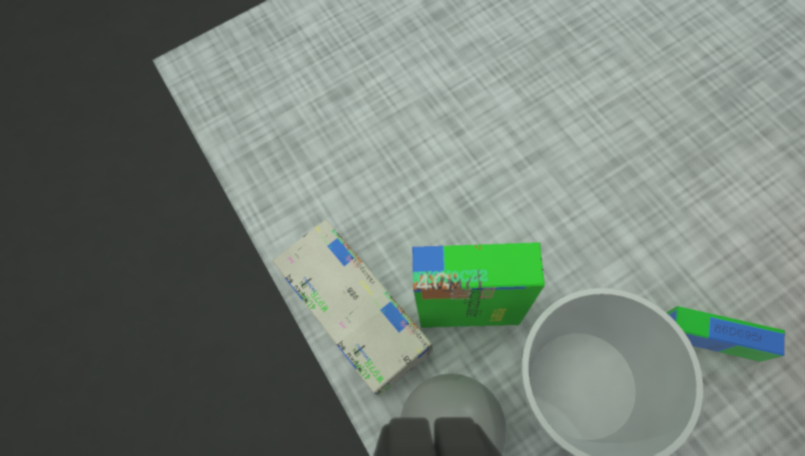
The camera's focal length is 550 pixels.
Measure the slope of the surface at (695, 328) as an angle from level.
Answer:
~1°
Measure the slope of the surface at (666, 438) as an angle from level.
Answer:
~85°
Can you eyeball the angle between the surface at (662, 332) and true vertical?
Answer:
~6°
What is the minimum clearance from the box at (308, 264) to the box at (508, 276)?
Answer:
~0.4cm
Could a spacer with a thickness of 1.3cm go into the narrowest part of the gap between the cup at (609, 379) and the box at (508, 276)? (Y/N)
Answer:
N
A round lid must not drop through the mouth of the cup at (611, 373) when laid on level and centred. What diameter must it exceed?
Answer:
~7.7cm
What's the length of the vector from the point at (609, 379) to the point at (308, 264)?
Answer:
~18.6cm
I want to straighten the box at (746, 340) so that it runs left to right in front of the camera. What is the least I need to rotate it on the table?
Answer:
~15°
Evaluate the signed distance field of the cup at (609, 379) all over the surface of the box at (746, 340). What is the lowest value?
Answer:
~2.0cm
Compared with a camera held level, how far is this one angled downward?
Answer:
~68°
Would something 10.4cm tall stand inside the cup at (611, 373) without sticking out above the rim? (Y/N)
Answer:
N
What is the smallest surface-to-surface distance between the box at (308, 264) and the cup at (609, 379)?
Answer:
~5.0cm
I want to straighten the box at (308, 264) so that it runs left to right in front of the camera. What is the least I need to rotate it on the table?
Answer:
~50°
